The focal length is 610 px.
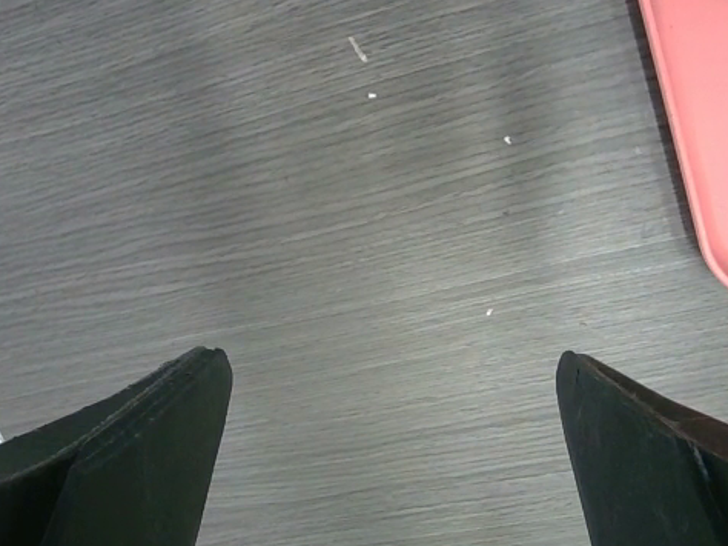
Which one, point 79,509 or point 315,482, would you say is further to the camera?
point 315,482

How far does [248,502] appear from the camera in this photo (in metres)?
0.32

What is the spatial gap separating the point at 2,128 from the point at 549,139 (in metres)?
0.23

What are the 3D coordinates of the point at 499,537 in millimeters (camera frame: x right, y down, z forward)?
(68, 132, 294)

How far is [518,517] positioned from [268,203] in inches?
7.53

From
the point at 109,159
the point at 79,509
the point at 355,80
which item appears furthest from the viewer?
the point at 109,159

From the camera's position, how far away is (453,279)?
256 millimetres

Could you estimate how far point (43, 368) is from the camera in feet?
1.02

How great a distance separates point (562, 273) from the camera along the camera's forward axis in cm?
24.5

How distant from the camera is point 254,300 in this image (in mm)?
277

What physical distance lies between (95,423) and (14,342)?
0.25 m

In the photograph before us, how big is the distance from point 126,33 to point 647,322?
0.24 m

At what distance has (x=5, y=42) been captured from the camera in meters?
0.26

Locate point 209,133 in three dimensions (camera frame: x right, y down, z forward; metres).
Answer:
(-0.063, -0.058, 0.256)

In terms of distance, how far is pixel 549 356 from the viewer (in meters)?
0.26

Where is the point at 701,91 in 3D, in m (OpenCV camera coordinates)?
(0.123, -0.066, 0.212)

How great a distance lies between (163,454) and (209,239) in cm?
17.0

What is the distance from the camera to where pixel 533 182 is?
0.24 metres

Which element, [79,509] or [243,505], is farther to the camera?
[243,505]

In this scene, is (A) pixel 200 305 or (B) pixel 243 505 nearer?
(A) pixel 200 305

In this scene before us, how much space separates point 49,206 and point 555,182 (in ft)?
0.73

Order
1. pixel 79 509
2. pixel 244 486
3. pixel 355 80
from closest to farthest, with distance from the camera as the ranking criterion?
pixel 79 509, pixel 355 80, pixel 244 486

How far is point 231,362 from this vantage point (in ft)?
0.95
